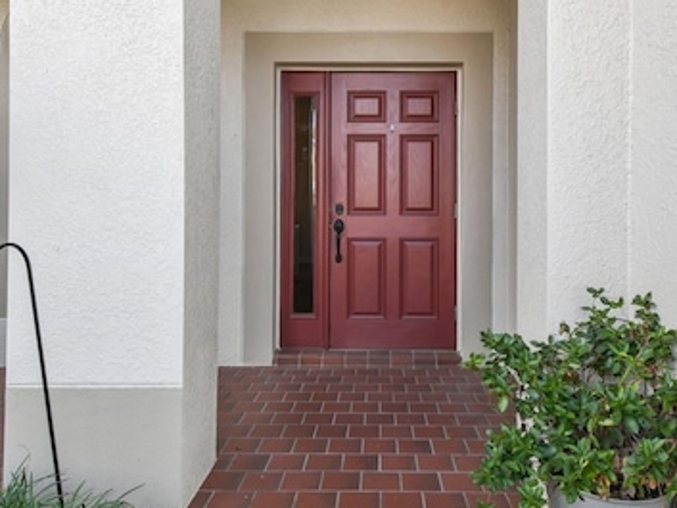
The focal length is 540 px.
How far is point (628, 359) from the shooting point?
1.67m

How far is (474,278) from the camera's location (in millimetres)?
3977

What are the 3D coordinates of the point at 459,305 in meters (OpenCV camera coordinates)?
(0.93, 0.38, 4.06)

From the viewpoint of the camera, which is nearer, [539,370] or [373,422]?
[539,370]

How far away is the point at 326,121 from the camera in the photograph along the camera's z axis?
417 centimetres

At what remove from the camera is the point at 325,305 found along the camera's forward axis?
4.27 meters

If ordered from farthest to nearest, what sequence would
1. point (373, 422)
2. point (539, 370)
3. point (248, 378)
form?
1. point (248, 378)
2. point (373, 422)
3. point (539, 370)

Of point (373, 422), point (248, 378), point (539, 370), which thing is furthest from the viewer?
point (248, 378)

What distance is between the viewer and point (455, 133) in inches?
161

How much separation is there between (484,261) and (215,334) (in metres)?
2.17

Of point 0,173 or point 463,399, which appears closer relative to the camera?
point 463,399

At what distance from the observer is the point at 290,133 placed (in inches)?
166

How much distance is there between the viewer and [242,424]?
3.01 m

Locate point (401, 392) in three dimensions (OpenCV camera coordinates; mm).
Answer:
(410, 854, 3429)

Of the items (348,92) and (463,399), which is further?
(348,92)

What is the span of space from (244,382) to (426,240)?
65.9 inches

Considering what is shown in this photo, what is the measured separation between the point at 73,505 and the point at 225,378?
5.56 feet

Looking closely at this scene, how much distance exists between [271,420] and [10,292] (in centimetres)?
143

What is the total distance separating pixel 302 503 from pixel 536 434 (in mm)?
1009

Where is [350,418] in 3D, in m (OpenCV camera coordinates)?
(0.08, 0.89, 3.03)

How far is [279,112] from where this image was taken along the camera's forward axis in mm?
4147

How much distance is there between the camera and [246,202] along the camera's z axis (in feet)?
13.3

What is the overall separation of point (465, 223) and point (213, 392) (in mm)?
2236
